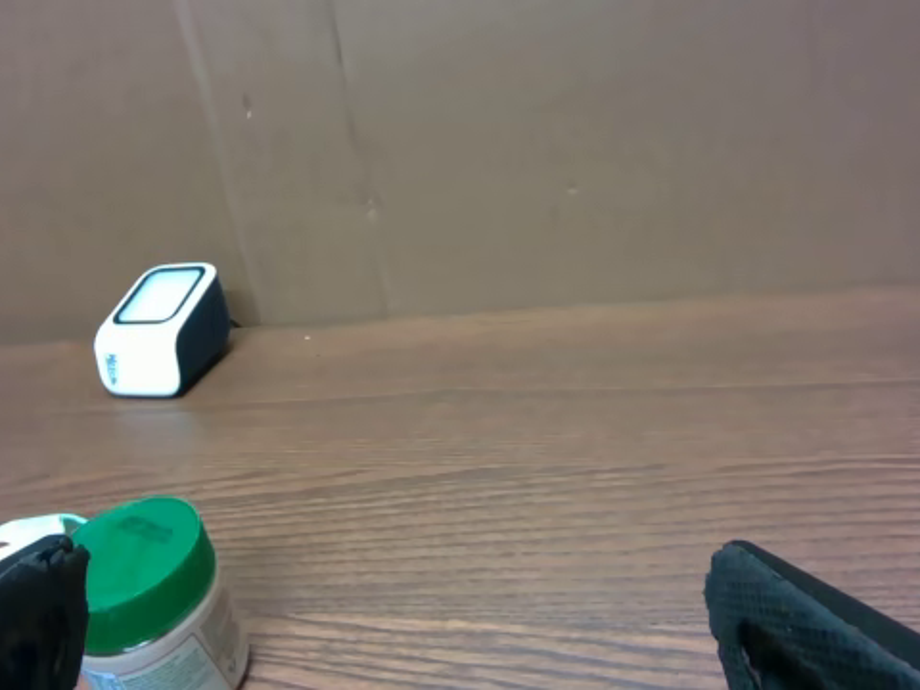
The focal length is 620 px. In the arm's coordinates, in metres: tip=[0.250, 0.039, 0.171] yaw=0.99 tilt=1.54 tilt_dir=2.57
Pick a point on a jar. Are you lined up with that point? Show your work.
Jar: at (150, 587)
Going straight down, the gripper lands: below the picture
Error right in the picture ≈ -0.120 m
Error up in the picture ≈ 0.104 m
Picture right, in the arm's axes = (cos(yaw), sin(yaw)) = (cos(0.99), sin(0.99)) = (0.549, 0.836)
Picture up, in the arm's axes = (-sin(yaw), cos(yaw)) = (-0.836, 0.549)
Move = error right * picture right + error up * picture up = -0.120 * (0.549, 0.836) + 0.104 * (-0.836, 0.549) = (-0.153, -0.043) m
Target = tip + move = (0.250, 0.039) + (-0.153, -0.043) = (0.097, -0.004) m
Distance to move = sqrt((-0.153)^2 + (-0.043)^2) = 0.159 m
Lined up (within 0.02 m)? 0.159 >= 0.02, so no
